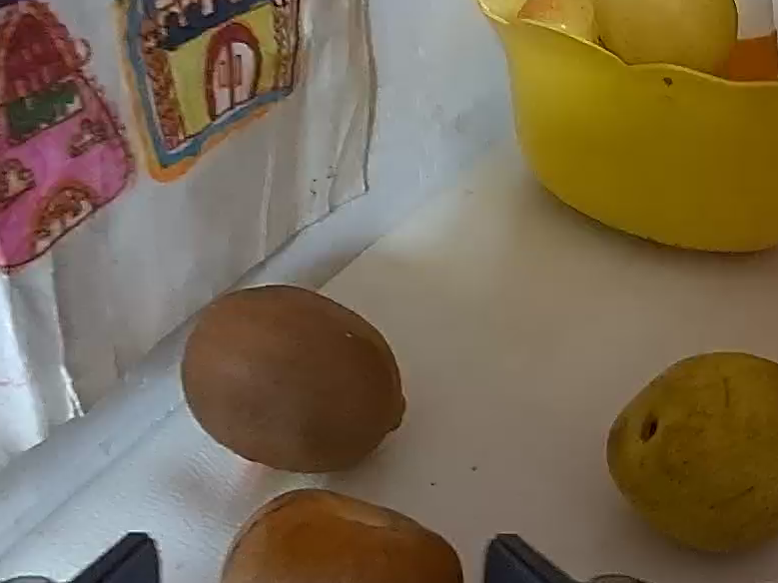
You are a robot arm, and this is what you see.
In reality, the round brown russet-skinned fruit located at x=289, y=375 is 6.3 cm wide.
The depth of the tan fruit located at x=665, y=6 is 22.2 cm.
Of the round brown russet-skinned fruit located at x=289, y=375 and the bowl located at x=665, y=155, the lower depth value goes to the round brown russet-skinned fruit.
